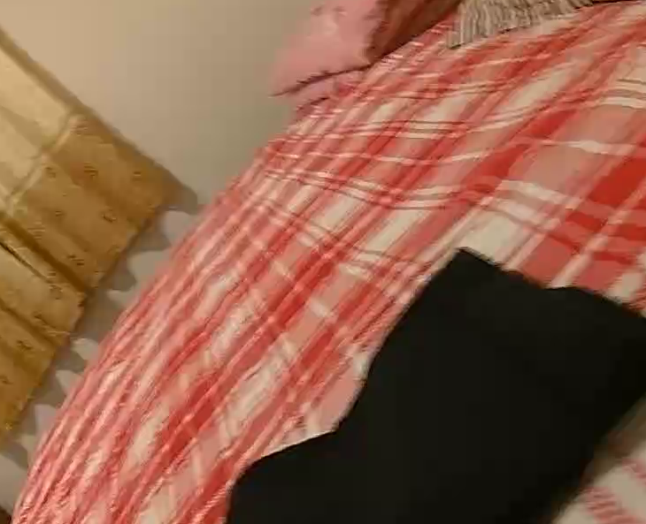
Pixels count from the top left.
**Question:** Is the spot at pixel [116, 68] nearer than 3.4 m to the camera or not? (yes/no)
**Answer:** Yes

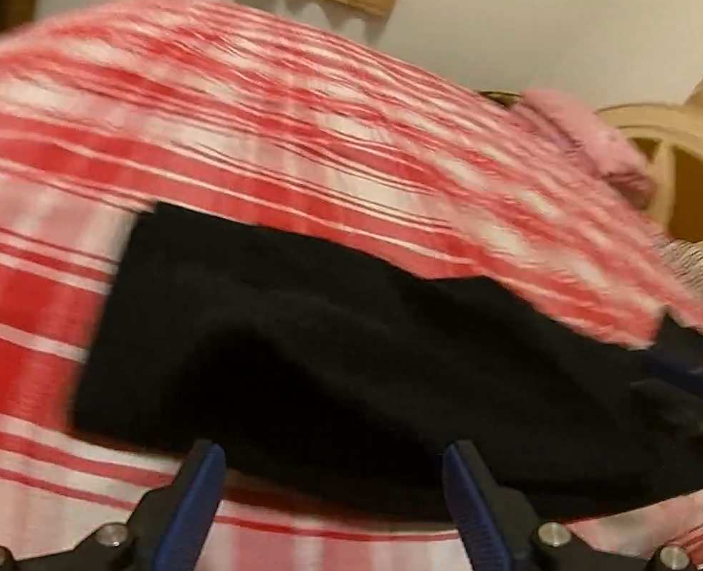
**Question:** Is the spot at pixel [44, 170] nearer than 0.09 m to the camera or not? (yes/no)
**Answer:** No

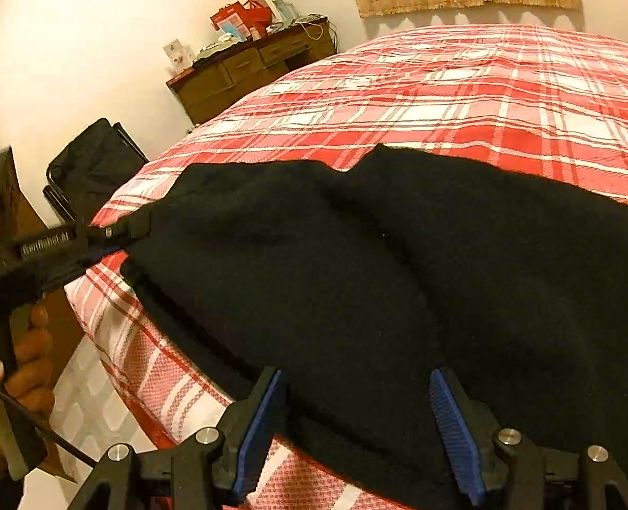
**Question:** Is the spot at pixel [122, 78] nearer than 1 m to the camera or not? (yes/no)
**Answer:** No

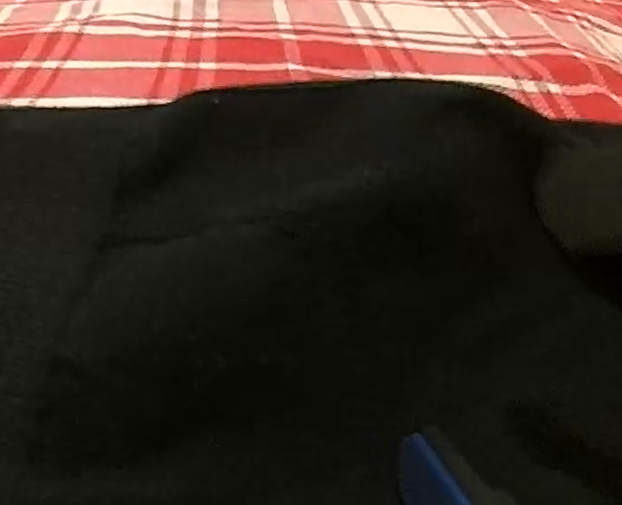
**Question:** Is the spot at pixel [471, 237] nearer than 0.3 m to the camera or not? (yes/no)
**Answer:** Yes

